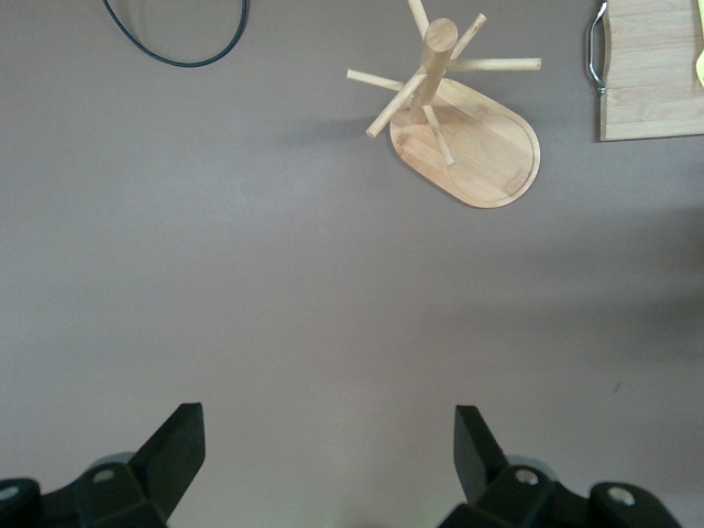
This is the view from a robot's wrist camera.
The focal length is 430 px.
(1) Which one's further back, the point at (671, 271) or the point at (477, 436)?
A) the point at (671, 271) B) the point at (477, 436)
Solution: A) the point at (671, 271)
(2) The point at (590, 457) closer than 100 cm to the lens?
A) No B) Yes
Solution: B) Yes
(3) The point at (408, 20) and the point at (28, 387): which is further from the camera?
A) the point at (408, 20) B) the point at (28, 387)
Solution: B) the point at (28, 387)
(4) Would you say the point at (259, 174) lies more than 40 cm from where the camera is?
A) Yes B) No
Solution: A) Yes
